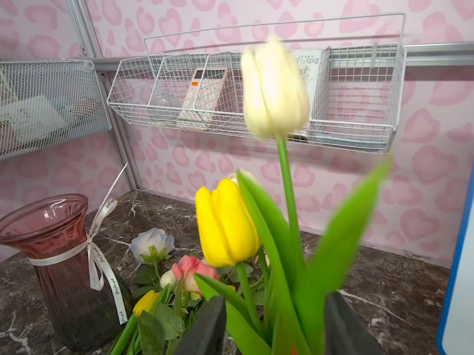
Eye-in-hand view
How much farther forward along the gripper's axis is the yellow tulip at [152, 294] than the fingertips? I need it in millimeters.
approximately 217 mm
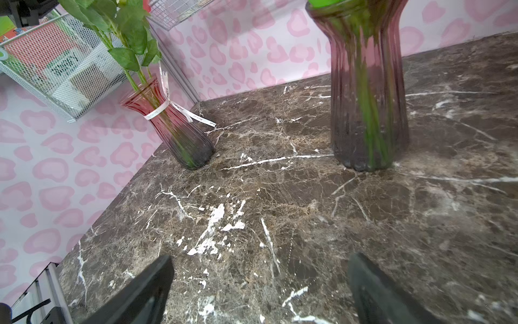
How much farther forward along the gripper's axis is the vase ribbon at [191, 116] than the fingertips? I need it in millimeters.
approximately 389 mm
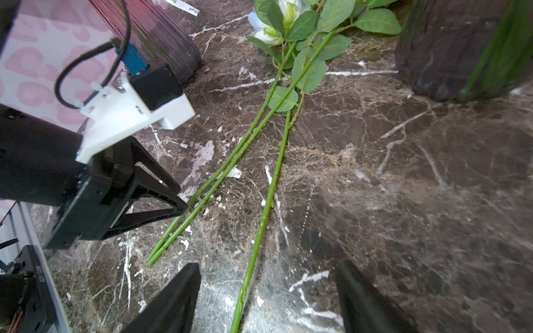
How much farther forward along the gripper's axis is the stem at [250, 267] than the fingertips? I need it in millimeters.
approximately 53 mm
